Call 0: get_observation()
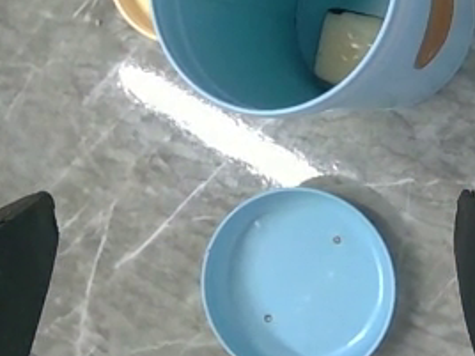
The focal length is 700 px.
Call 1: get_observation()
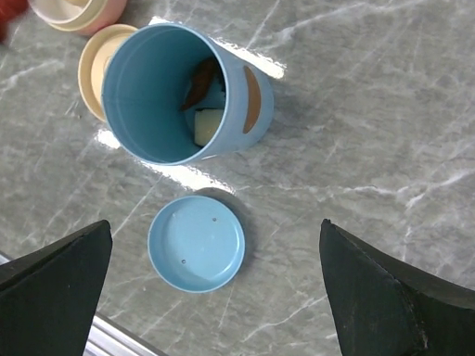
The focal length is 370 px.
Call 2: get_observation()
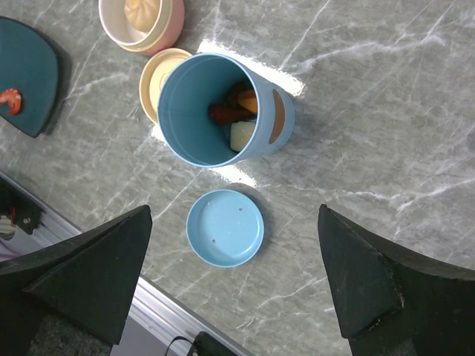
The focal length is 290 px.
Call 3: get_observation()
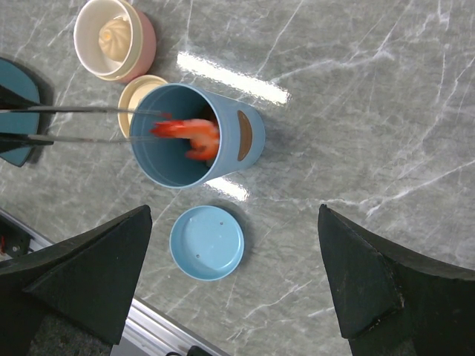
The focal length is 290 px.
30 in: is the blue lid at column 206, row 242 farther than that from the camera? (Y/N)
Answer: N
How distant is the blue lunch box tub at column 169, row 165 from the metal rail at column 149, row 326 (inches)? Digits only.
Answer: 14.1
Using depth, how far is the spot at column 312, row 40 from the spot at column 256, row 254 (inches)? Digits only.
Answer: 12.3
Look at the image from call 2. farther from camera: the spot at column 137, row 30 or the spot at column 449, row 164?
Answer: spot at column 137, row 30
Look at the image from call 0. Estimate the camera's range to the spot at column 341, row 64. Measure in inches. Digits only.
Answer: 14.9
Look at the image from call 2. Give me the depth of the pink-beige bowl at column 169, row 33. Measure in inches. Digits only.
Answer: 16.0
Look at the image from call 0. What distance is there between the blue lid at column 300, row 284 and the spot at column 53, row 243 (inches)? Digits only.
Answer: 11.3
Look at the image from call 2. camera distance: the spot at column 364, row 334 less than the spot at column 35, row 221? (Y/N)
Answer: Y
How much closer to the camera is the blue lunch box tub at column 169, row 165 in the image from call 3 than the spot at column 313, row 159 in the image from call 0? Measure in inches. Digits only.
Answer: 3.3
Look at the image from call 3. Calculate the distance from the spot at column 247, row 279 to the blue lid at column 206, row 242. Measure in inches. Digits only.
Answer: 3.4
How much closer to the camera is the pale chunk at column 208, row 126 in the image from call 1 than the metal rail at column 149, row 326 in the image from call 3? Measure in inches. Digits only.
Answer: 5.5
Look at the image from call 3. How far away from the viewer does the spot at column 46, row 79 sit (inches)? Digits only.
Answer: 21.2
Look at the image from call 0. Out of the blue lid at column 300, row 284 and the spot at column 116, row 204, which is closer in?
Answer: blue lid at column 300, row 284
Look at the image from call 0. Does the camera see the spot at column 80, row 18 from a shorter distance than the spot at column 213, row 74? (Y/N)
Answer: N
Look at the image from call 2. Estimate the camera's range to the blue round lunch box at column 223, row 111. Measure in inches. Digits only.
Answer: 14.9
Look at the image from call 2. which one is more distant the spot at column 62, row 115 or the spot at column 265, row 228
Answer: spot at column 62, row 115
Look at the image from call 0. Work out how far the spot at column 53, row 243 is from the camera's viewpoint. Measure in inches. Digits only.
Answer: 6.1
